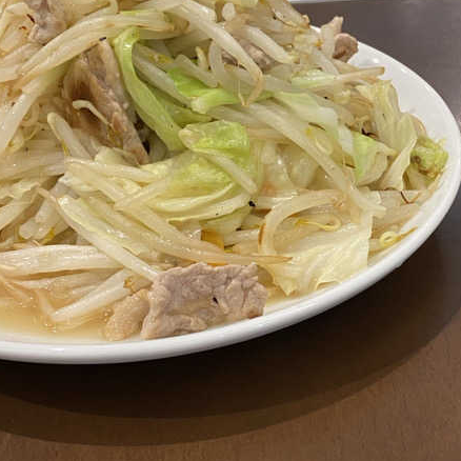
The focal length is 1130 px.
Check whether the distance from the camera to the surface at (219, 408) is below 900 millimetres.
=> yes
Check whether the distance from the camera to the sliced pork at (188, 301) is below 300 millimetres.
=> no
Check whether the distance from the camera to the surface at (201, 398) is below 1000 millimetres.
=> yes
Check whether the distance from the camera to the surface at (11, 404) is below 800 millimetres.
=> yes
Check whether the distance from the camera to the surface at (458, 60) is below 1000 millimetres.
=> yes
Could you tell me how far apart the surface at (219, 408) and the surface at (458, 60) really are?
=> approximately 310 millimetres
